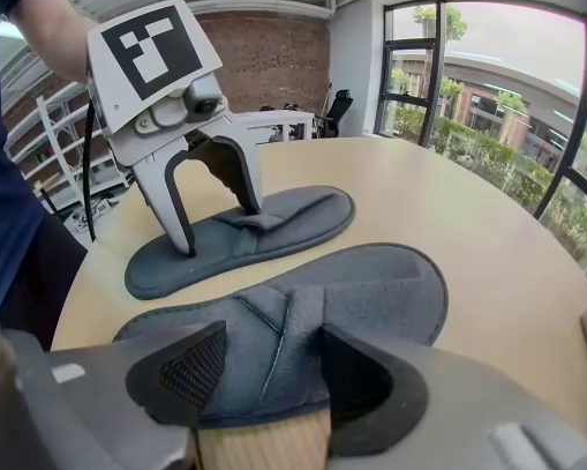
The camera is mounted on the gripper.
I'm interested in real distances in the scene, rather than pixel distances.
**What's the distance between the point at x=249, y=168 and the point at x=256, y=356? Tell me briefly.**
roughly 162 mm

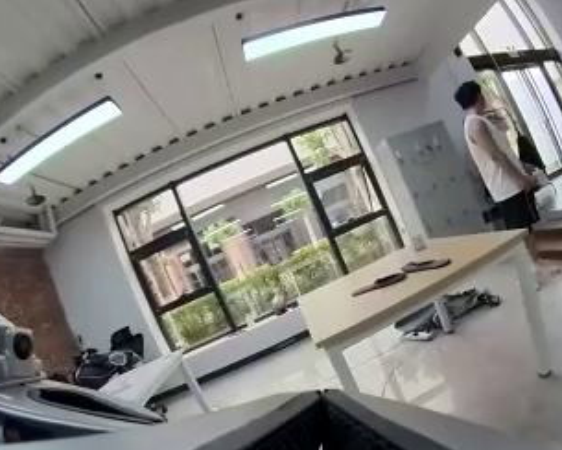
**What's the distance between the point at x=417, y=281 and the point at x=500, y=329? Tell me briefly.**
roughly 1073 mm

